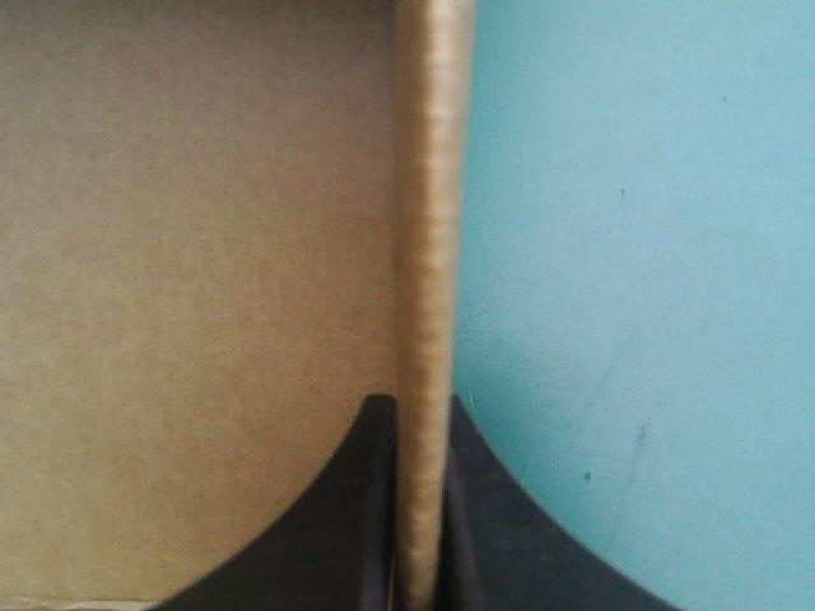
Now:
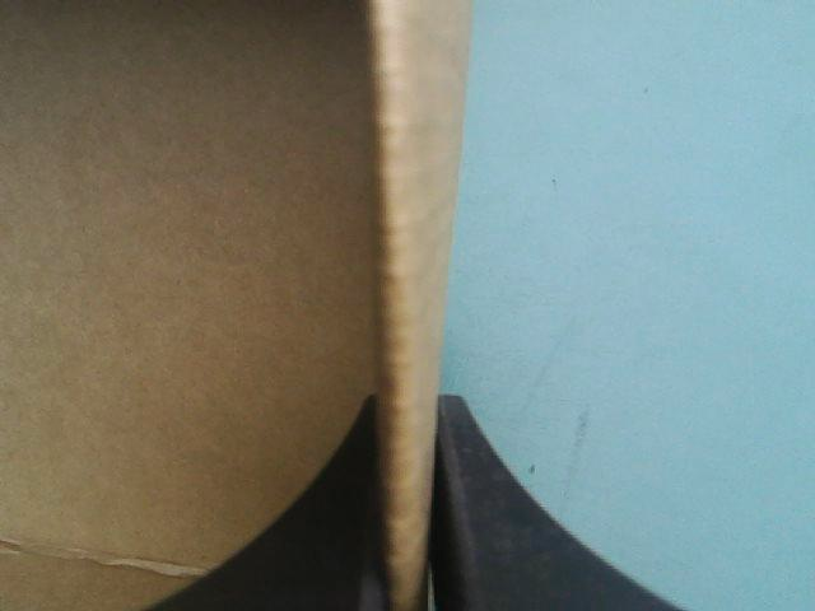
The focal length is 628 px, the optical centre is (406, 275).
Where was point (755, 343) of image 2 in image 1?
out of view
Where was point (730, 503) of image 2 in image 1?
[801, 525]
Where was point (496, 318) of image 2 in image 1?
[556, 326]
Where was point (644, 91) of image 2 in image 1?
[721, 98]
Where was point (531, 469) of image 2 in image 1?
[587, 477]
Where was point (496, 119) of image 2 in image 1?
[563, 131]
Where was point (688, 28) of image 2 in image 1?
[770, 32]
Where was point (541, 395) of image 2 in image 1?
[601, 403]
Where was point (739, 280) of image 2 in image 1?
out of view
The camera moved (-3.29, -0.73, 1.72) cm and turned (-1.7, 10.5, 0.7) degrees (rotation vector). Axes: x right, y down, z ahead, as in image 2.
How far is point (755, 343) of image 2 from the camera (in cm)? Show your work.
Match in image 1: out of view, so can't triangulate
Estimated depth ≈ 35.9 cm
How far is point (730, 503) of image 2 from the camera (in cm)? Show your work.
Match in image 1: (801, 525)
Lens distortion: small
Corrected for the turn = (801, 525) rotated by (1.7, -10.5, -0.7) degrees = (655, 479)
Shift in x = 655 - 730 = -75 px
Pixels from centre = 655 - 406 = 249 px
Depth = (focal length × move right - pixels from centre × move ahead) / shift = (628 × (-3.29) - 249 × 1.72) / (-75) = (-2066.12 - 428.28) / (-75) = -2494.4 / (-75) = 33.3 cm
